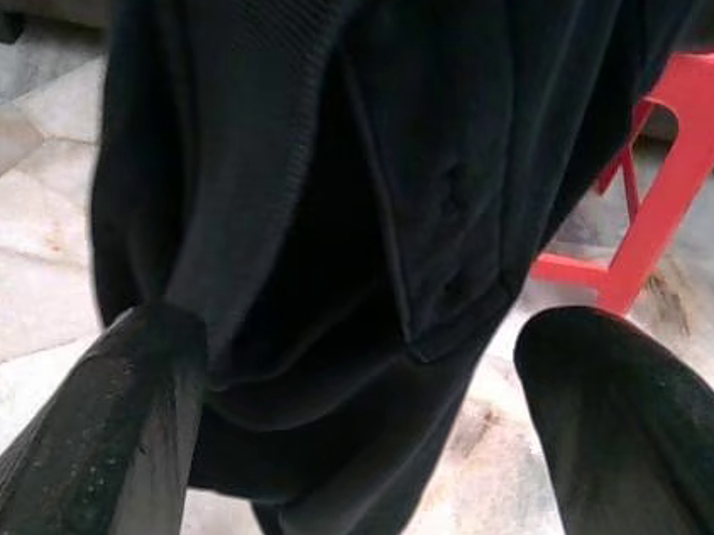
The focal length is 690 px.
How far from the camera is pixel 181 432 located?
0.261ft

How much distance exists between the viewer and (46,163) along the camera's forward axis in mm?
1031

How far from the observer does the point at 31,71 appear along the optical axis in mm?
1149

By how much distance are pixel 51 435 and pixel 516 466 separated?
88.8cm

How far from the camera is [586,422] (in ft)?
0.275

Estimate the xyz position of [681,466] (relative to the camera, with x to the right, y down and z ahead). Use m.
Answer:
(0.030, 0.018, 0.064)

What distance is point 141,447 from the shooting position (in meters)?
0.063

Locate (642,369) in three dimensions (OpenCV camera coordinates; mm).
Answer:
(31, 11, 77)

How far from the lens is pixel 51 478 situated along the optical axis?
0.057 meters

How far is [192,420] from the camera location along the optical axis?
0.283ft

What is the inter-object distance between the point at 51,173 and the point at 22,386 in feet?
1.175

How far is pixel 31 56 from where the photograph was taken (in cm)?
116.9

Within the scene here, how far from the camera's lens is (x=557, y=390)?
93mm

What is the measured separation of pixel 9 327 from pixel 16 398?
4.12 inches

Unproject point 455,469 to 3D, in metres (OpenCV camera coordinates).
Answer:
(0.124, 0.254, 0.861)

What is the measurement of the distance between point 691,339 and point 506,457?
385mm
